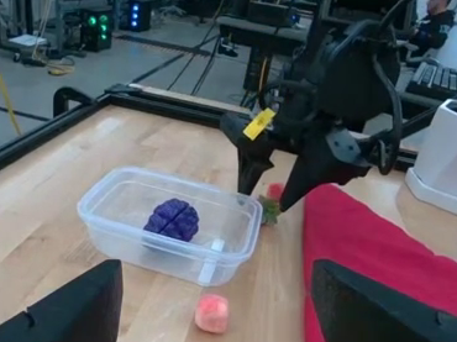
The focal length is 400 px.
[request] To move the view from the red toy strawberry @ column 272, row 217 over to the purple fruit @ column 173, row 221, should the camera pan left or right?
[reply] left
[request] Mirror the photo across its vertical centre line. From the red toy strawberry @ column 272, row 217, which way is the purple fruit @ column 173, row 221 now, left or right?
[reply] right
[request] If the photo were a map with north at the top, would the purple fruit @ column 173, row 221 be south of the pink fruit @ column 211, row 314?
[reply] no
